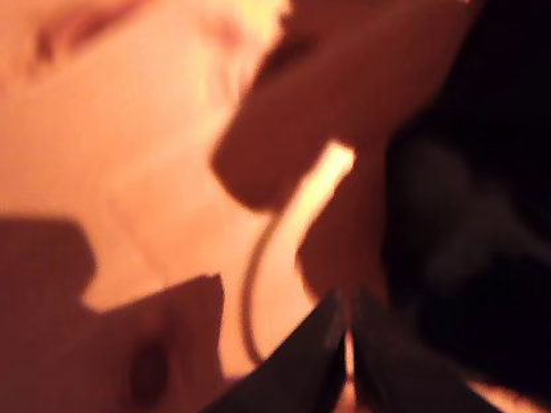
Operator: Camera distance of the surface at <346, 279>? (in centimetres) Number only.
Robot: 24.6
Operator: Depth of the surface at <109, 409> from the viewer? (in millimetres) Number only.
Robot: 246
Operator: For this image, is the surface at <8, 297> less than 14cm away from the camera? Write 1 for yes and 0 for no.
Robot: 0
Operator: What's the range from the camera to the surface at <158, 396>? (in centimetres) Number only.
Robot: 24.6
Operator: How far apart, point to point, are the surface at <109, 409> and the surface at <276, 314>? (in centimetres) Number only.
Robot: 7.4
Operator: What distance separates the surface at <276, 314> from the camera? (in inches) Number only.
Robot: 9.7
